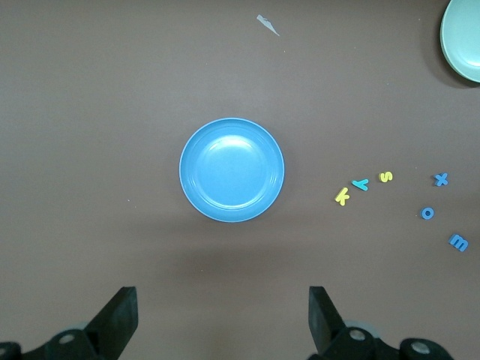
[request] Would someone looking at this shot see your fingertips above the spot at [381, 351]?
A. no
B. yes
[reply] B
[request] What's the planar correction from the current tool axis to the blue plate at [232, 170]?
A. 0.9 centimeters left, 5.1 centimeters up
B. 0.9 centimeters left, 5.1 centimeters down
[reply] A
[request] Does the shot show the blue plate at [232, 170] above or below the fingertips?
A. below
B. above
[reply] B
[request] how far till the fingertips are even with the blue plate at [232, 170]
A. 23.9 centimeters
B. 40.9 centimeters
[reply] B
